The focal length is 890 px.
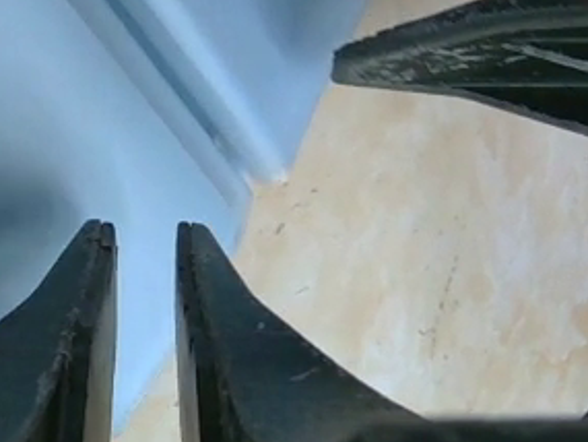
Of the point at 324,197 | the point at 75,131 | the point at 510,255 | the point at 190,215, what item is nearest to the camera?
the point at 75,131

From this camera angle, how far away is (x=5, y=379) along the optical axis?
82 mm

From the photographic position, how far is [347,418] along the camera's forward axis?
0.251 feet

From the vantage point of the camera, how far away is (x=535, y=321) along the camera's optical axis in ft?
1.112

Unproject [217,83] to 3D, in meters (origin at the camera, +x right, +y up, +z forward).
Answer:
(-0.016, 0.028, 0.178)

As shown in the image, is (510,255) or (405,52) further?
(510,255)

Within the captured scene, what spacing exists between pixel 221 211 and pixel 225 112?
0.077 ft

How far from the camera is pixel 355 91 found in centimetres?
23.5

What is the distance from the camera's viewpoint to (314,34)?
202 millimetres

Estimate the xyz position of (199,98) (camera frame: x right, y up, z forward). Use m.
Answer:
(-0.020, 0.025, 0.181)

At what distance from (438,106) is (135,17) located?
124mm

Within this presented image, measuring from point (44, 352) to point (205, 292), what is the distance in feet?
0.088

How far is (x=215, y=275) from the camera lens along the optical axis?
4.64 inches

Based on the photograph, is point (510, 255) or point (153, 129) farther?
point (510, 255)

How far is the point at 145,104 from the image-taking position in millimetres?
171

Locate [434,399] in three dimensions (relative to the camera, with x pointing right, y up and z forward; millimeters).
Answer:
(41, -54, 293)

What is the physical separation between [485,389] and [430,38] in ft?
0.570

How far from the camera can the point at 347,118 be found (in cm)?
23.5

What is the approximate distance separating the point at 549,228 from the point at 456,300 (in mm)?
62

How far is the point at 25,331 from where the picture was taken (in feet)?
0.311

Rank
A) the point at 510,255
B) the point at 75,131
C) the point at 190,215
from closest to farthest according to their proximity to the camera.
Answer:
the point at 75,131 → the point at 190,215 → the point at 510,255

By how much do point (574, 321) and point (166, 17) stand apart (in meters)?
0.248

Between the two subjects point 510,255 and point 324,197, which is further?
point 510,255
